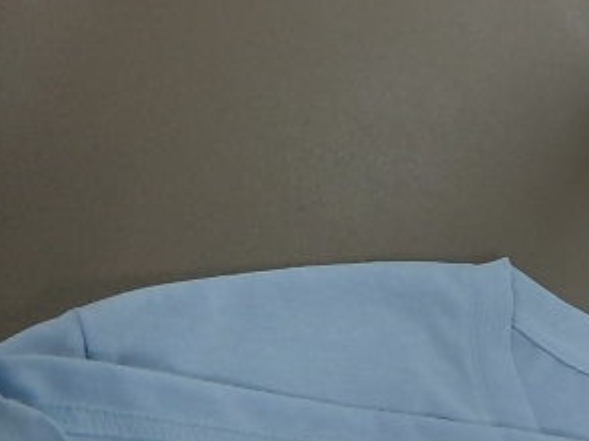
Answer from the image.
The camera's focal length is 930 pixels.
I want to know how far the point at (340, 228) is from the point at (78, 278). Report lengths in mm. Leave out the unit.
=> 94
what depth is the point at (78, 278) at
Report lengths in mm. Leave out the unit.
=> 293
Give me the depth of the point at (250, 72). Report lengths in mm. Leave out the unit.
=> 345
The point at (580, 356) and the point at (20, 74): which one is nearer to the camera?
=> point at (20, 74)
